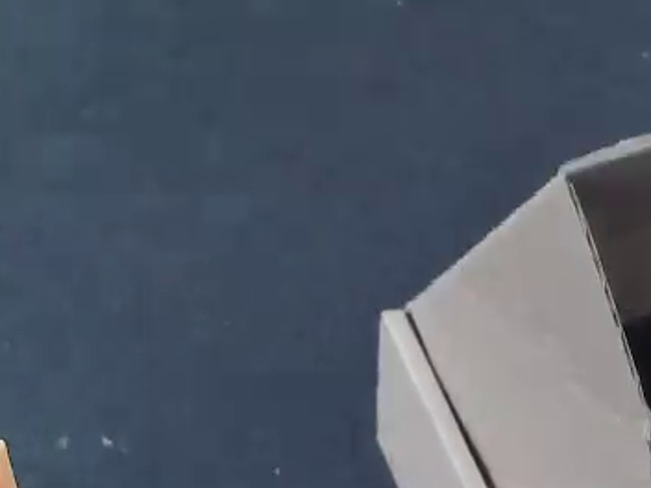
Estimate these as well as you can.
Give me the depth of the spot at pixel 217,231. Tell me briefly. I'd say 15.9 in.
Give me the depth of the spot at pixel 208,357. Tell me briefly. I'd say 14.7 in.
Give me the depth of the spot at pixel 272,328. Tell me briefly. I'd say 15.0 in.
Give me the depth of the spot at pixel 50,60. Tell me briefly. I'd say 18.1 in.
Give me the depth of the spot at pixel 479,318. Tell me briefly. I'd say 9.4 in.
Give me the depth of the spot at pixel 182,24. Tell me briefly. I'd say 18.5 in.
Give the depth of the spot at pixel 265,182 relative to the camera. Tell me briefly. It's roughly 16.5 in from the lens.
